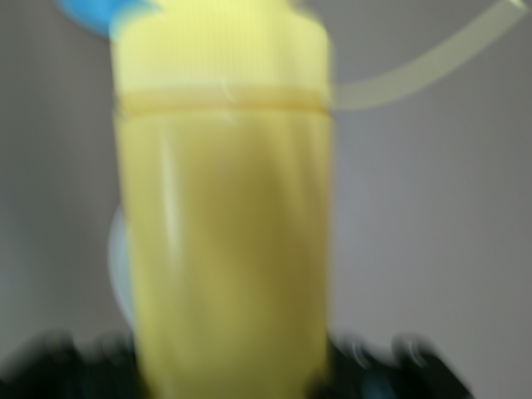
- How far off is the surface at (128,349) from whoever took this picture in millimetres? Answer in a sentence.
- The picture puts the surface at (128,349) at a depth of 104 millimetres.
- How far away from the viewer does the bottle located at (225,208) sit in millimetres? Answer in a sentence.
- The bottle located at (225,208) is at a depth of 67 millimetres.
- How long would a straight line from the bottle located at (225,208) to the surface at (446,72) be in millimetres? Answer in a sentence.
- Taking depth into account, the bottle located at (225,208) and the surface at (446,72) are 314 millimetres apart.
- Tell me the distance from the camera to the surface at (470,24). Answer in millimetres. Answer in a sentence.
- The camera is separated from the surface at (470,24) by 293 millimetres.
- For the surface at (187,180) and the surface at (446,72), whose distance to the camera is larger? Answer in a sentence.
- Depth comparison of the surface at (187,180) and the surface at (446,72): the farther is the surface at (446,72).
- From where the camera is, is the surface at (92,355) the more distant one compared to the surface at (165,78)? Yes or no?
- Yes
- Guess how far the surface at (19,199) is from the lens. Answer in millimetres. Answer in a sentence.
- The distance between the lens and the surface at (19,199) is 315 millimetres.
